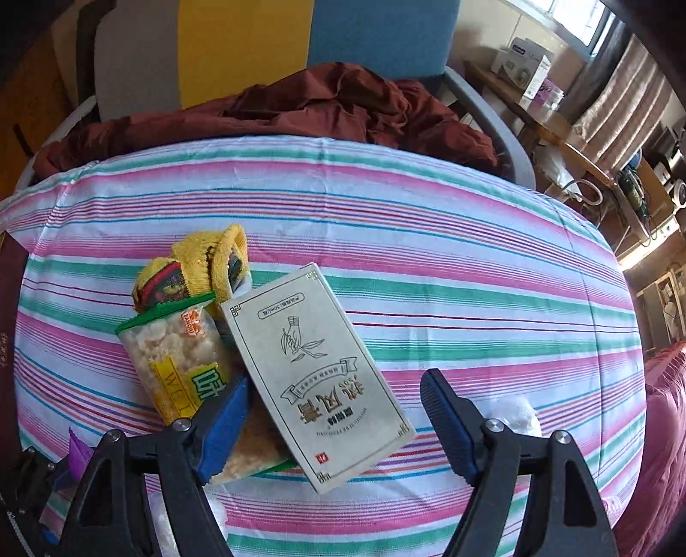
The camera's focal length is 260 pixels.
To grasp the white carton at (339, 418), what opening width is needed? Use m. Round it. 0.05
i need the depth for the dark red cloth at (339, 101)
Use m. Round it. 0.33
